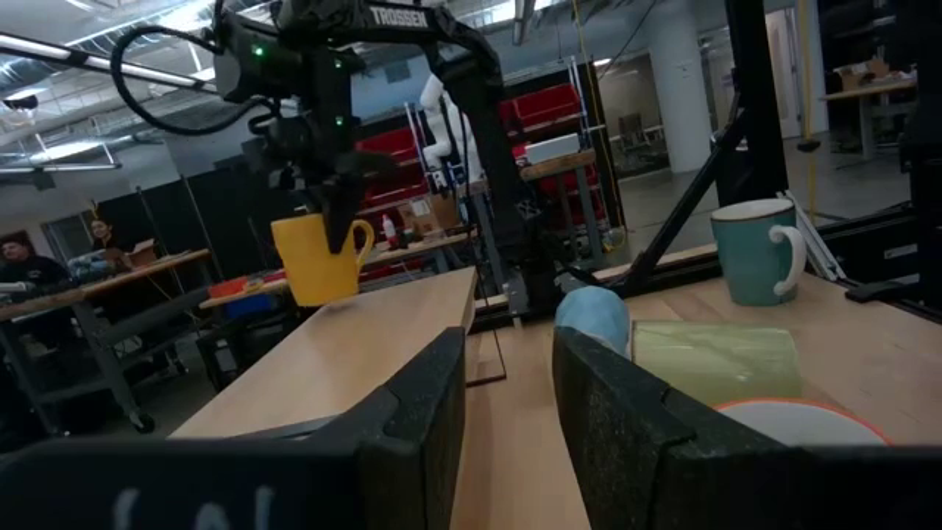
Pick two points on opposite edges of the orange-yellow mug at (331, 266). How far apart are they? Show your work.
Actual size ≈ 9.5 cm
Endpoints: (318, 213), (339, 297)
Size in pixels = sqrt((339 - 318)^2 + (297 - 213)^2) = 87 px
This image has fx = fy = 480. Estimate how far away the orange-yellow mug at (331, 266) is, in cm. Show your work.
Distance from the camera = focal length * actual size / size in pixels = 480 * 9.5 / 87 = 52.4 cm
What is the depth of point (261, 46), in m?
0.430
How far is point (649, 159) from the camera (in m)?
4.828
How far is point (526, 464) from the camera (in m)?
0.423
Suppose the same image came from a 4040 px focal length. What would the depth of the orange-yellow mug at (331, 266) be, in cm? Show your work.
Distance from the camera = focal length * actual size / size in pixels = 4040 * 9.5 / 87 = 441.1 cm
